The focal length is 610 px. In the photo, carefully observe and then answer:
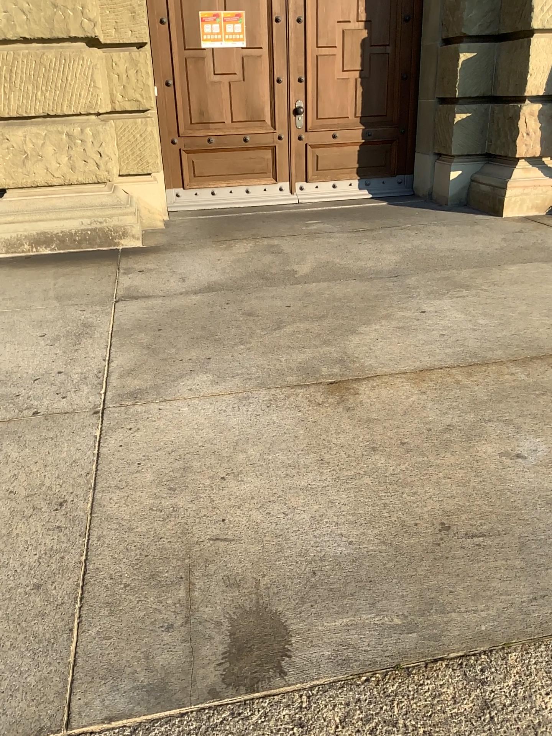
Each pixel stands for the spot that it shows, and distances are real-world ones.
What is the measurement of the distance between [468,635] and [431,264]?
3.06 m

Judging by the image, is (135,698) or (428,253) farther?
(428,253)

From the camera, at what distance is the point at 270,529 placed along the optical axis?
1.74 m

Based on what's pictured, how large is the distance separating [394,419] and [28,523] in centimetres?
130

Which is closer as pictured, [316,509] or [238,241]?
[316,509]

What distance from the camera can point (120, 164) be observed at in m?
4.88

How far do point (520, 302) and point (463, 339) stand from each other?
675 mm

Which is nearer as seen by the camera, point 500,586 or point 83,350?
point 500,586

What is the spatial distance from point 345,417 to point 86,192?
3332 mm

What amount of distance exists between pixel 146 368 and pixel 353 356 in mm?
949

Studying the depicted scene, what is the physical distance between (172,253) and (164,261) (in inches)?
8.5

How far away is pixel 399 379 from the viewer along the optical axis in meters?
2.60

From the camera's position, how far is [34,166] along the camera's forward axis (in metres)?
4.64

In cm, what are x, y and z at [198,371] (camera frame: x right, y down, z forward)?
(-34, 5, 273)

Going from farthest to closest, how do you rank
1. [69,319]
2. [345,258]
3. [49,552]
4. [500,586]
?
[345,258] → [69,319] → [49,552] → [500,586]

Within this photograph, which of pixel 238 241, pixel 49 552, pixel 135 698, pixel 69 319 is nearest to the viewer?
pixel 135 698

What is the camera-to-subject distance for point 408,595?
1493 millimetres

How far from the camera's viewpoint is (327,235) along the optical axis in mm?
4879

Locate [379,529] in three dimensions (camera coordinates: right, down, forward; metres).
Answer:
(0.30, 0.48, 1.73)

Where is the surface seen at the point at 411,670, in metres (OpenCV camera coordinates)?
(0.29, 0.67, 1.31)

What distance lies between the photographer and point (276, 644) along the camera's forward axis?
4.51 feet

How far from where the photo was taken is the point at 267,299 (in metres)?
3.58

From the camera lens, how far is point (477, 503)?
181cm
